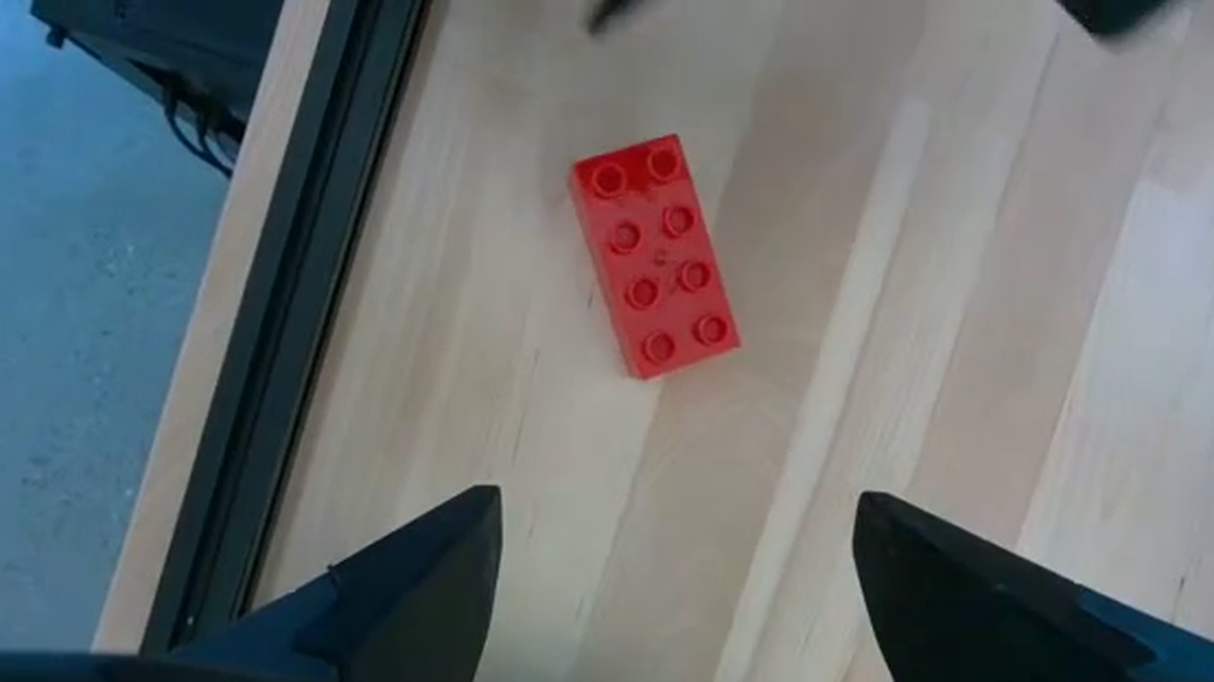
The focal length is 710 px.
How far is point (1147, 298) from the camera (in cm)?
24.8
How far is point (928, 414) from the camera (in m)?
0.239
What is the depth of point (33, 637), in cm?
92.8
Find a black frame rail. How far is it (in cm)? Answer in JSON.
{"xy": [364, 55], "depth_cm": 19.1}
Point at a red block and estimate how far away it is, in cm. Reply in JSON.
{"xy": [633, 184], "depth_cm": 20.4}
